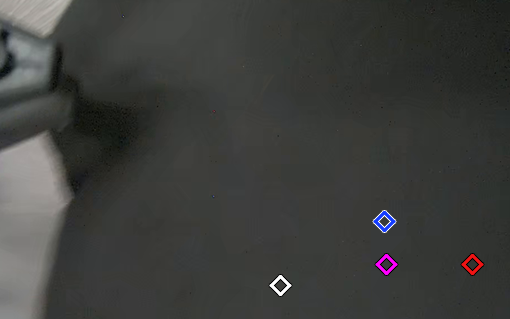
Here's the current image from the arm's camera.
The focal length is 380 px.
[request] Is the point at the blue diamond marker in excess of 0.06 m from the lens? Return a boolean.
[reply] True
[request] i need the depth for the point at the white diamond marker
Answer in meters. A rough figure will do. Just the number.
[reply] 0.10
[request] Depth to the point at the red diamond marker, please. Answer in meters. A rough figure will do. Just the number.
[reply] 0.07
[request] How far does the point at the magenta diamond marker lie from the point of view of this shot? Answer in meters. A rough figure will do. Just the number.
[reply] 0.08
